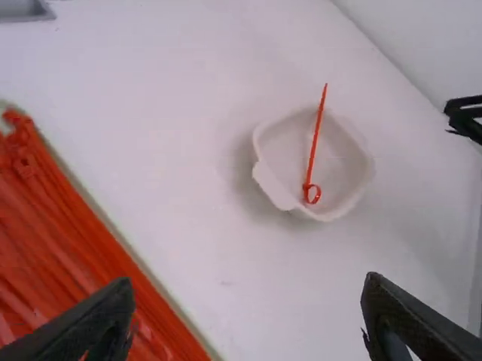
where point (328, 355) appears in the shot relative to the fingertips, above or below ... Below
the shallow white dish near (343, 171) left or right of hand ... Right
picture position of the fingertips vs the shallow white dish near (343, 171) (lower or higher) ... Lower
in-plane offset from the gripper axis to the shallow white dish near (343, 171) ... 5.5 inches to the right / 4.0 inches down
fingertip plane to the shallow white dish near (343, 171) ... 12.8 inches
